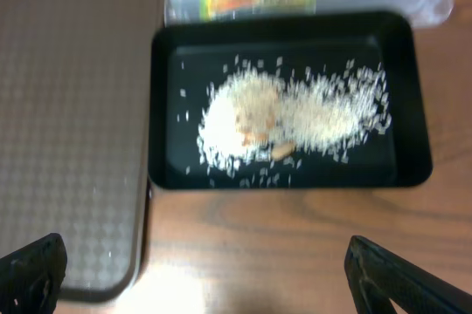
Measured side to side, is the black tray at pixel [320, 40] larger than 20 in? nope
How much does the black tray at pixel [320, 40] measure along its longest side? around 27.4 cm
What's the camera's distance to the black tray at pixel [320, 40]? around 32.8 cm
